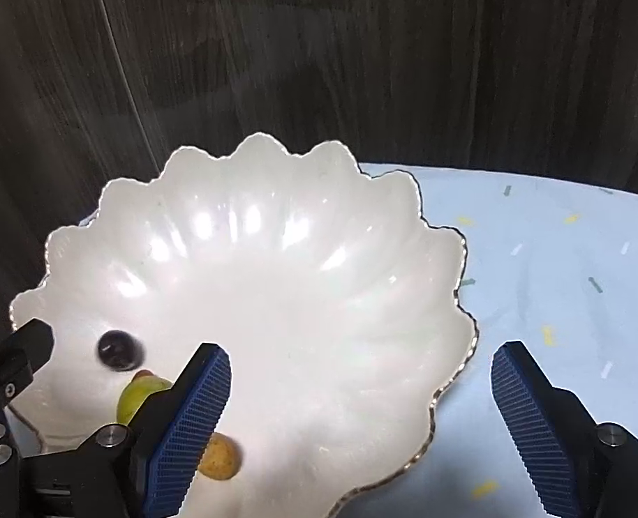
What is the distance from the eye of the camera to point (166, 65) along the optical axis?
386 millimetres

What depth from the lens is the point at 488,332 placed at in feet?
0.857

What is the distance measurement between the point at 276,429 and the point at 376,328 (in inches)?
3.48

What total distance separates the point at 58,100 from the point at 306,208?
0.951ft

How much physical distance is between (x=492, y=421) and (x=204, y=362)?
0.614 feet

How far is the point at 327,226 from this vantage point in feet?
1.013

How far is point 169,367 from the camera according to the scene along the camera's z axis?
26.9 cm

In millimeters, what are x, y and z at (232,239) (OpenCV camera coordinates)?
(-67, -15, 327)

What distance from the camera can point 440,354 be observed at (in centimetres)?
20.5

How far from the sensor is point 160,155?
0.452 m

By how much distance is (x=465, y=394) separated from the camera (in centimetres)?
23.7

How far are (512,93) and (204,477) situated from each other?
0.529 m

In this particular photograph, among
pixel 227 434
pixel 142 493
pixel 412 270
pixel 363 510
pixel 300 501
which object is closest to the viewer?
pixel 142 493

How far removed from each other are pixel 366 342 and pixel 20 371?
0.196m

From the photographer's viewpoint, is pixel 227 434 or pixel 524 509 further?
pixel 227 434

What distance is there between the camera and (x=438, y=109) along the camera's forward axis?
0.553m

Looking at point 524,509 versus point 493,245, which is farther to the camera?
point 493,245

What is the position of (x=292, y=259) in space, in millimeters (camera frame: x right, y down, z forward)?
(-19, 0, 315)

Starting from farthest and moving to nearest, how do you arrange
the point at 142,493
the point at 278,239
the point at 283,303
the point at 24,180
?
the point at 24,180, the point at 278,239, the point at 283,303, the point at 142,493

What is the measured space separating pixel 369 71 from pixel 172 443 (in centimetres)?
48.4

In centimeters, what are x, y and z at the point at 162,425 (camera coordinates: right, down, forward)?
(-3.3, 3.5, 8.1)

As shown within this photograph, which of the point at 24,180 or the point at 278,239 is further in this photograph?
the point at 24,180

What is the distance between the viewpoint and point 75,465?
0.067 m
